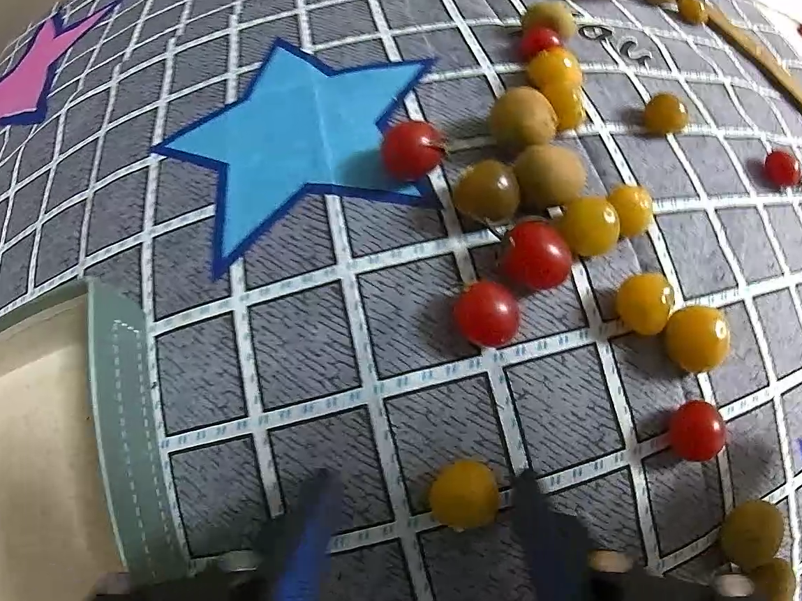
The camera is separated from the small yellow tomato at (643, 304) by 12 centimetres.
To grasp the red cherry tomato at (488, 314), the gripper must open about 2 centimetres.
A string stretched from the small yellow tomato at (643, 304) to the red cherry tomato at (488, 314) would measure 5 centimetres.
